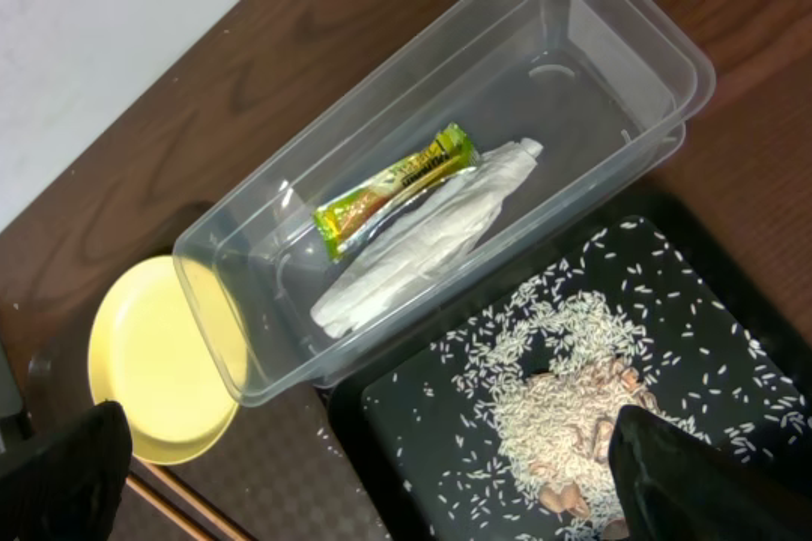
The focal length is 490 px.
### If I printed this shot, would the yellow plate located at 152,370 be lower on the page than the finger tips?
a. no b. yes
a. no

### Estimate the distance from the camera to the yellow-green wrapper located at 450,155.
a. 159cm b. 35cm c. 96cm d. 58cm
b. 35cm

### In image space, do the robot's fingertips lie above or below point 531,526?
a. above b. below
a. above

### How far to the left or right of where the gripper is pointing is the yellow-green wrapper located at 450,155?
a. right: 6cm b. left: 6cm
a. right: 6cm

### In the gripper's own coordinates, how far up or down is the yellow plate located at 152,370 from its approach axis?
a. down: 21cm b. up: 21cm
a. down: 21cm

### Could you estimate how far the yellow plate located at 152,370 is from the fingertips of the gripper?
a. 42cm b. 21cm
a. 42cm

